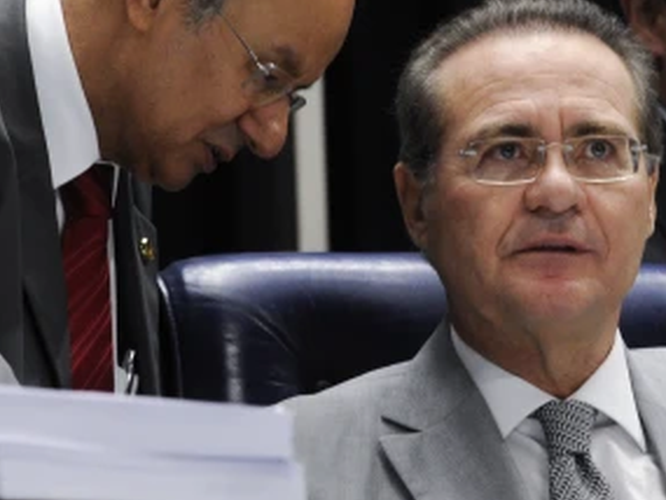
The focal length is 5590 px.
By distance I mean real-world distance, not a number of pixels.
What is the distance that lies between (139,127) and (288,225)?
10.5 feet

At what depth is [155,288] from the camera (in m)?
5.58

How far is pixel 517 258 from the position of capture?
517cm

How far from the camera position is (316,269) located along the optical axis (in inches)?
219

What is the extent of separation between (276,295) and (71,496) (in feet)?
8.68

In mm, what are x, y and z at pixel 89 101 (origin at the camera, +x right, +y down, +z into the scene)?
(-244, -149, 5628)

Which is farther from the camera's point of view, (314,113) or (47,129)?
(314,113)

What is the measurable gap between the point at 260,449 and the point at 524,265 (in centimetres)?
219

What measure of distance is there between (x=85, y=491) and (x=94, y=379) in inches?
102

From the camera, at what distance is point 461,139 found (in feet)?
17.5

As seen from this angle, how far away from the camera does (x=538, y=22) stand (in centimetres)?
546

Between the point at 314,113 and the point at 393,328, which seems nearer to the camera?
the point at 393,328

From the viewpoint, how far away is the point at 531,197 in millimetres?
5204

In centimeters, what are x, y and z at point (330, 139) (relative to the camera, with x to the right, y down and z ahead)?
(0, -18, 913)

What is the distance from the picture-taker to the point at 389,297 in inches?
219

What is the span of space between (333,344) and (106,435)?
2.62 m

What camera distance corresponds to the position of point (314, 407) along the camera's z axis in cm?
512

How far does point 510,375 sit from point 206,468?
2233 millimetres

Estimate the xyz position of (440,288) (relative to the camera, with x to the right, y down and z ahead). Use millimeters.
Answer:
(107, 38, 5569)

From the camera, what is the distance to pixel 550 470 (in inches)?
198

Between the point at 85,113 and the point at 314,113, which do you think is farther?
the point at 314,113
